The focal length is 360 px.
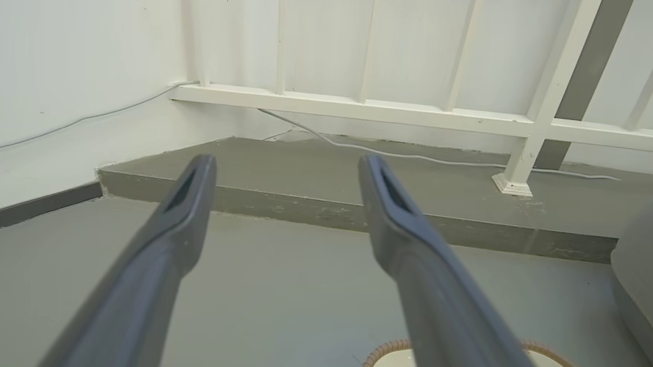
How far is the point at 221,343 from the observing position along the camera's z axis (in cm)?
60.4

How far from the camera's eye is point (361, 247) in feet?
2.709

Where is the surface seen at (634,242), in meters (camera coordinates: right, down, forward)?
(0.515, 0.097, 0.666)

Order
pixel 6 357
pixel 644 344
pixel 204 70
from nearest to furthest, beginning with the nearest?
1. pixel 6 357
2. pixel 644 344
3. pixel 204 70

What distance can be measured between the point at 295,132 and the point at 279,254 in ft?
1.418

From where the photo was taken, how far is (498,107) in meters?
1.096

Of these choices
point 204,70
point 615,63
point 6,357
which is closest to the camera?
point 6,357

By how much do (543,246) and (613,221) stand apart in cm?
18.5

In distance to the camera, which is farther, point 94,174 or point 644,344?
point 94,174

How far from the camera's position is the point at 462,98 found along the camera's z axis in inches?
42.52

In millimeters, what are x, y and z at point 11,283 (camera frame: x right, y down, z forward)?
(-603, 199, 619)

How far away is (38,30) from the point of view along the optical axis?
580 millimetres

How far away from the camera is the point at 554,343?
2.279 ft

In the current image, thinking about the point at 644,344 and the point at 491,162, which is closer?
the point at 644,344

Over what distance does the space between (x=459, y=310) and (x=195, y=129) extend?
96.0cm

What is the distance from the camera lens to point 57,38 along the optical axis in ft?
1.991

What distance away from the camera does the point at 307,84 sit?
3.538 feet

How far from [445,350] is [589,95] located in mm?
1189

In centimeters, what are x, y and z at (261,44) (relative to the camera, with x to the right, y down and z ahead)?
(-17.5, -38.4, 94.0)

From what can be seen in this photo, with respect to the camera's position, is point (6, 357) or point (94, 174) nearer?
point (6, 357)

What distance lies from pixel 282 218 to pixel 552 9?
86.9cm

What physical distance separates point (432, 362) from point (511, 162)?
969 mm

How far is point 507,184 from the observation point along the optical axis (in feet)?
3.084
